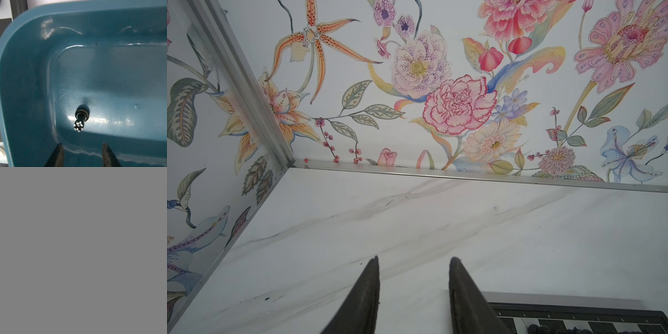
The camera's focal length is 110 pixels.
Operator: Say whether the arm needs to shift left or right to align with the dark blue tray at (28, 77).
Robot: left
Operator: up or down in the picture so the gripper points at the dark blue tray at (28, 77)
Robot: up
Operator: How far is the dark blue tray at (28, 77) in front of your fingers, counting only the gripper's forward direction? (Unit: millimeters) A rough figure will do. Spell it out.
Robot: forty-two millimetres
